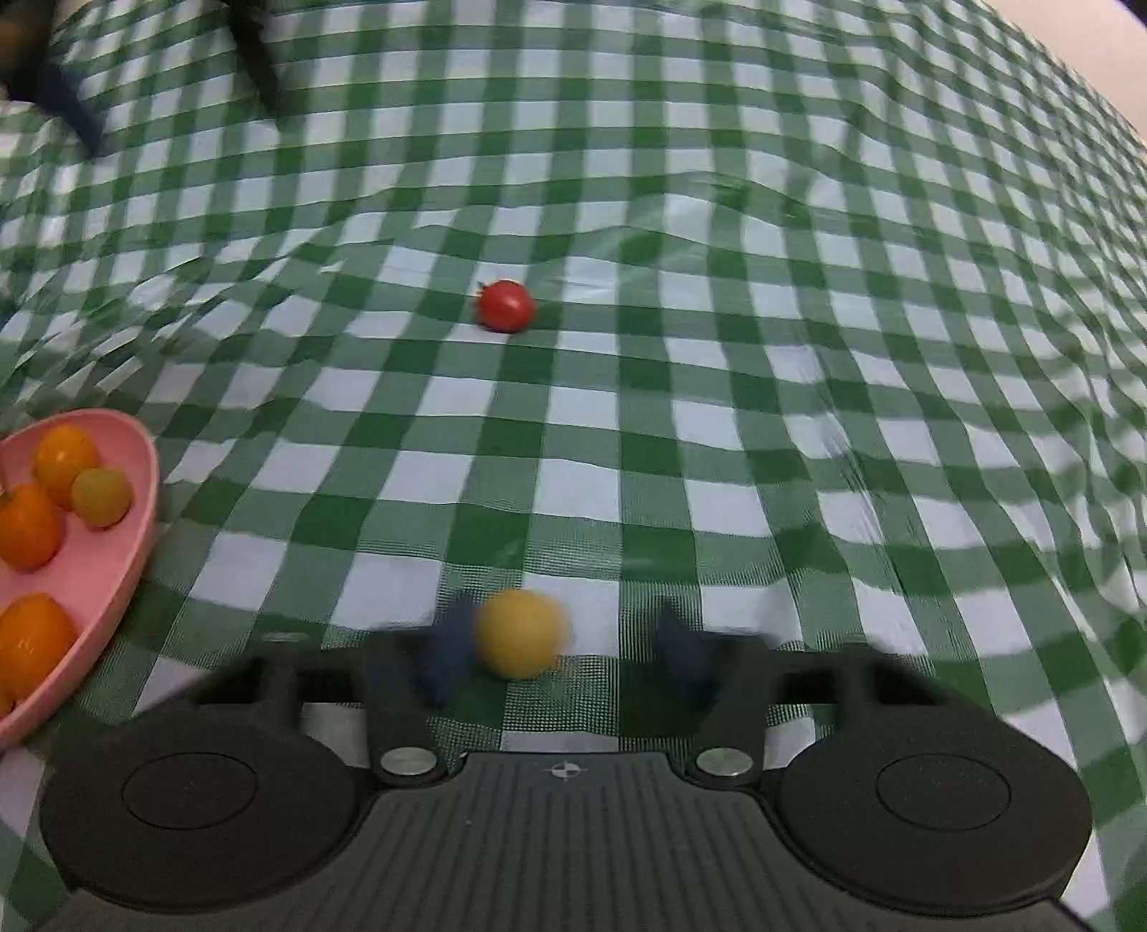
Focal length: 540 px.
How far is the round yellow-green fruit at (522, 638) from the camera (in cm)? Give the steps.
True span ≈ 2.5 cm
Opposite edges: (522, 590), (522, 678)
Span in the image = 678 − 590 = 88 px
Depth = focal length × true span / span in the image = 540 × 2.5 / 88 = 15.3 cm
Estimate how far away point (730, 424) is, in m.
0.253
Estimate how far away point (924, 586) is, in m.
0.175
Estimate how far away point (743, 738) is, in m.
0.062
